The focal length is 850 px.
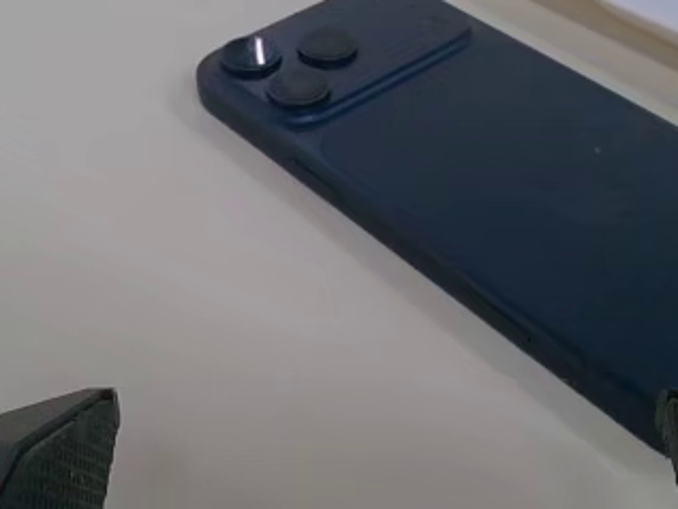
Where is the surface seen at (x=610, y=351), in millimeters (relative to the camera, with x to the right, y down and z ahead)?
(51, 18, 158)

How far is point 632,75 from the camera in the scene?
0.803 ft

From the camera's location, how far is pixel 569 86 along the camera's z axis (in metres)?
0.220

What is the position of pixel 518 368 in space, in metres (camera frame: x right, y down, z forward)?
(0.036, 0.023, 0.167)

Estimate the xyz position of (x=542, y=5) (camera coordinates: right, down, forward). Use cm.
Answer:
(6.2, -7.5, 26.8)

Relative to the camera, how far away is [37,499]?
7.3 centimetres

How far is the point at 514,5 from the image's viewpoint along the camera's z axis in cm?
26.8

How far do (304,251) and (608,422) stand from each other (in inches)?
2.91

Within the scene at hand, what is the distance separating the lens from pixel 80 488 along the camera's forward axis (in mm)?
85

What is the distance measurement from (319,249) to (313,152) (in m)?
0.023

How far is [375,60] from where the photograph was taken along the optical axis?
222mm

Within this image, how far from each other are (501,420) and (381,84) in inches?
3.75

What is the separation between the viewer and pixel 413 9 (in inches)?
9.43

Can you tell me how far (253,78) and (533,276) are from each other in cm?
9.0

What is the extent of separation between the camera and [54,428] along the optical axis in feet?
0.270

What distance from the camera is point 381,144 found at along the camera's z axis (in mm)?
200
